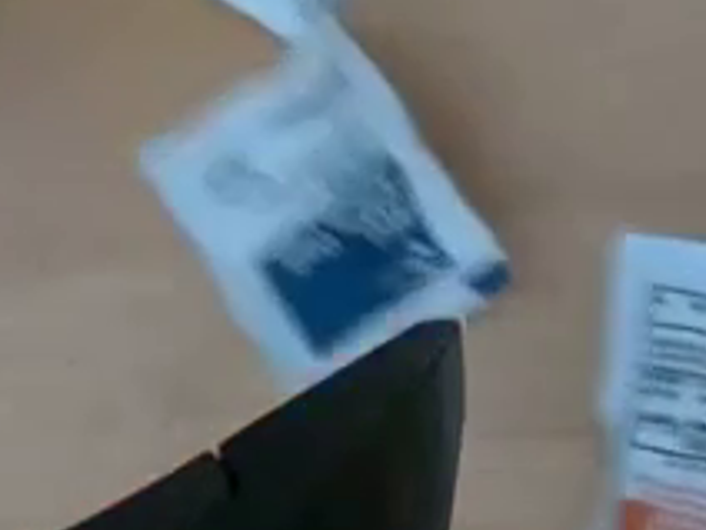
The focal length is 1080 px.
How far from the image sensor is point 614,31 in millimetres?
150

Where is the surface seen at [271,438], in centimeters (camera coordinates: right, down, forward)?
(-0.5, 1.2, 8.1)

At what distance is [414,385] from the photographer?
3.50 inches

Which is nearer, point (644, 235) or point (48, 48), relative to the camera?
point (644, 235)

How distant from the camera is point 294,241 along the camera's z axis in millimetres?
171

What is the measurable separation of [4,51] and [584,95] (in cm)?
9.7

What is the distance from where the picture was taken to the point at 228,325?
0.18m

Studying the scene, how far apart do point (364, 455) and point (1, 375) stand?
13.2cm

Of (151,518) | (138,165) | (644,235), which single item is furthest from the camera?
(138,165)

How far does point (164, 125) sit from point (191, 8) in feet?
0.06

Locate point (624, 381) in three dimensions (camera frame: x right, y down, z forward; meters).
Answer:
(0.040, 0.017, 0.155)

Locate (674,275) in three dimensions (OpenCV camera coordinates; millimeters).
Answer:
(46, 2, 150)

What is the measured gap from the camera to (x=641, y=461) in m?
0.15

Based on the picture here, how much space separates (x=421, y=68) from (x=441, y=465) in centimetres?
8.0

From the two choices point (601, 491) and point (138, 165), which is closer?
point (601, 491)

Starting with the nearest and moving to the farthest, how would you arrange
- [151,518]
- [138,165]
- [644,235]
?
[151,518] → [644,235] → [138,165]

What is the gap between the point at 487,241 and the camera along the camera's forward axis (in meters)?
0.15

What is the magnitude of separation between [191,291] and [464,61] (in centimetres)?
5.7

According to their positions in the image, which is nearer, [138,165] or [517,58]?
[517,58]

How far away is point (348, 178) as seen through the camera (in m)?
0.17

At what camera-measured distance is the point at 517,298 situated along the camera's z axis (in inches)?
6.31

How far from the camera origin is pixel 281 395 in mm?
177
